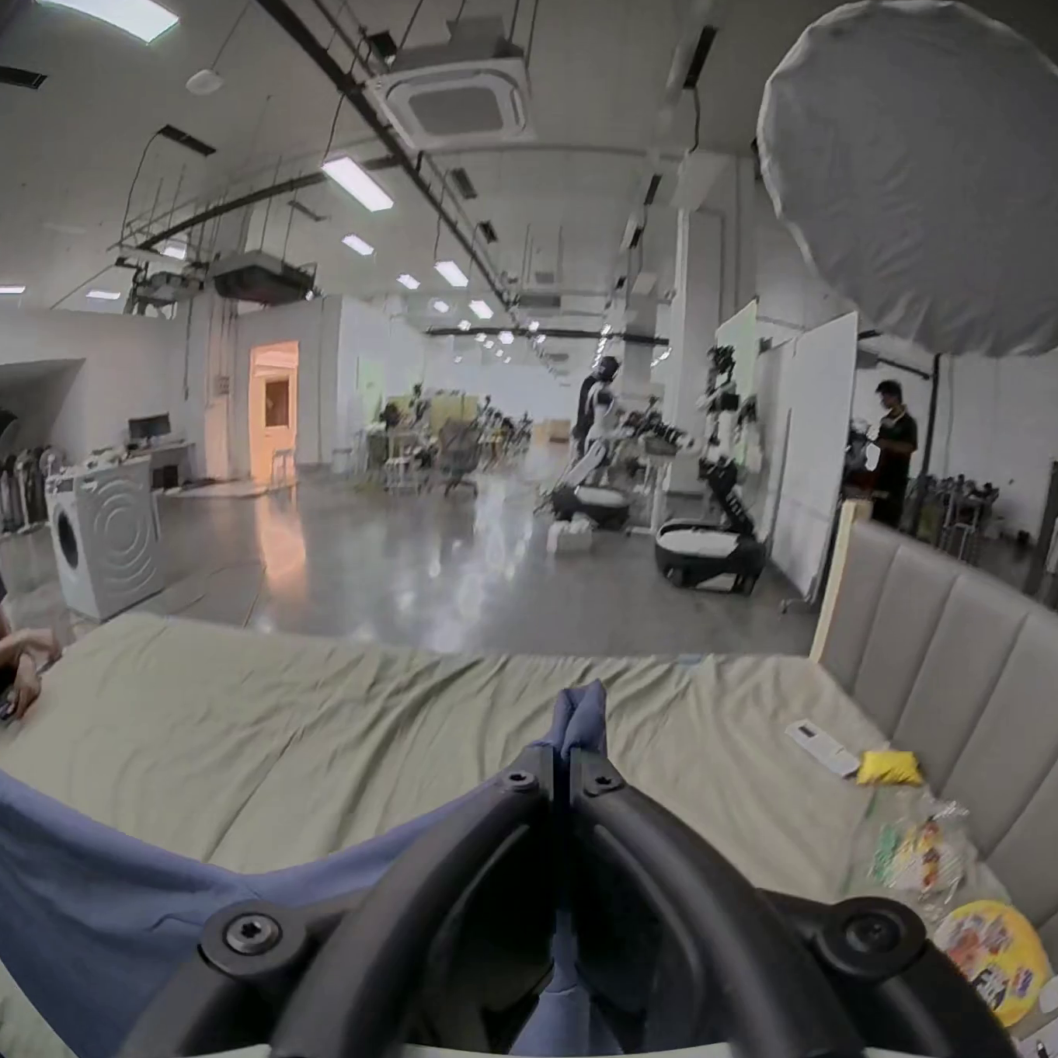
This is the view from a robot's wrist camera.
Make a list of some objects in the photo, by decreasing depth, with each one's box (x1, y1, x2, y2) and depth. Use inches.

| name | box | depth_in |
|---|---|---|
| ceiling air conditioner | [208, 250, 315, 306] | 173.7 |
| yellow packet | [856, 750, 922, 785] | 22.2 |

